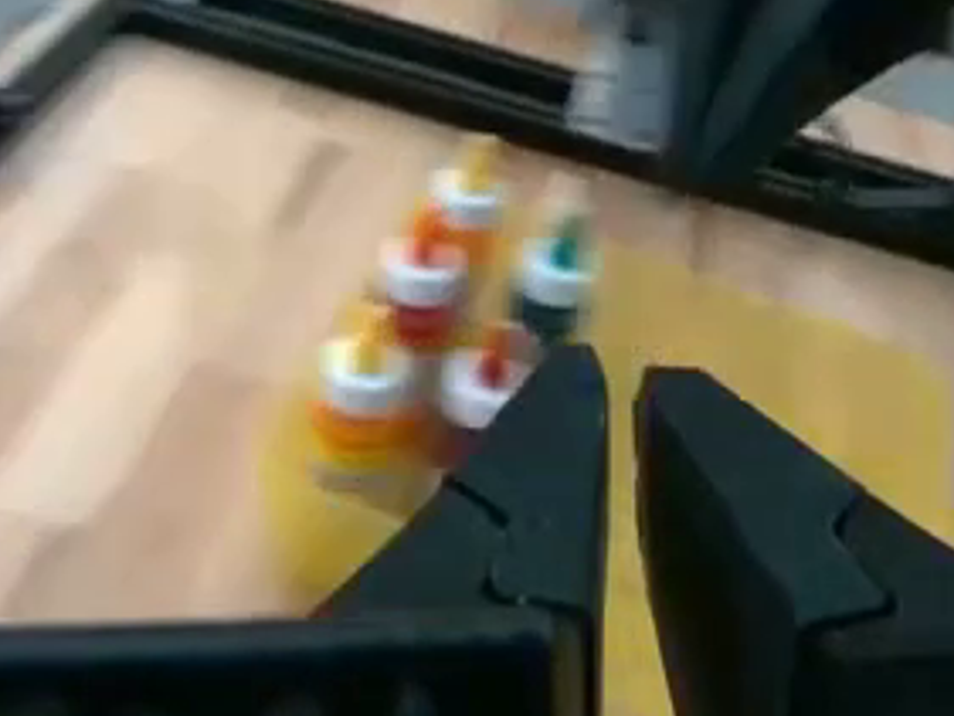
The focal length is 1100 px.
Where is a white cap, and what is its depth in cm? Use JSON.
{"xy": [422, 283], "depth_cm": 41.8}
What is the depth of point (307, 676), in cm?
3.5
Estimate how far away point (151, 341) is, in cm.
48.9
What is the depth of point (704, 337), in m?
0.57
